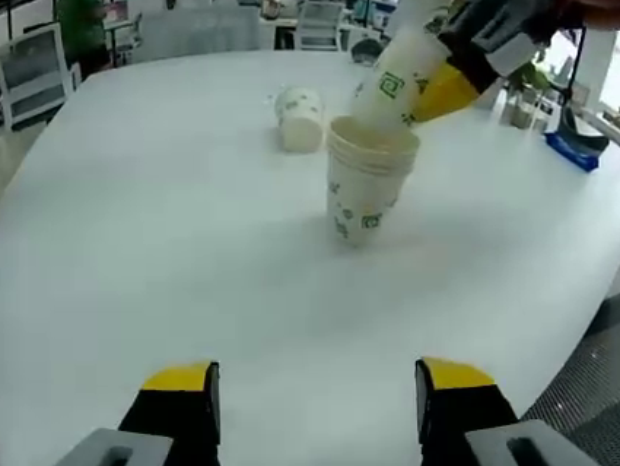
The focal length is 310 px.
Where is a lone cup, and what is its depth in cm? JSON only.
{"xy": [301, 117], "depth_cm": 37.0}
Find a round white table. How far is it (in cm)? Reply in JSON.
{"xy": [134, 235], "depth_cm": 26.4}
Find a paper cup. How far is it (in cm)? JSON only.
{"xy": [401, 76], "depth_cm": 19.2}
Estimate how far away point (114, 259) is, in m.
0.238
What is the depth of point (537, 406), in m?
0.160
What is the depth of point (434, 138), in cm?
51.4
